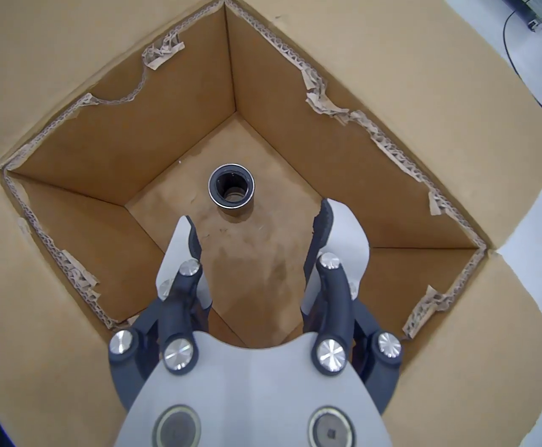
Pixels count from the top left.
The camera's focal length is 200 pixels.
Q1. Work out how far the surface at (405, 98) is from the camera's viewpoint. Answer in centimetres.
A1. Close to 13.9 centimetres.

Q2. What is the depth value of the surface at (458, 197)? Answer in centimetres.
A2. It's 13.3 centimetres away.

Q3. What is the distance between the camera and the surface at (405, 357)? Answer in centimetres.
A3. Its depth is about 12.7 centimetres.

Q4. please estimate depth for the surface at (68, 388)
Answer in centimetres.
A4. The surface at (68, 388) sits about 11.2 centimetres away.

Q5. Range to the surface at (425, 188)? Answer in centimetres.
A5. Roughly 14.4 centimetres.

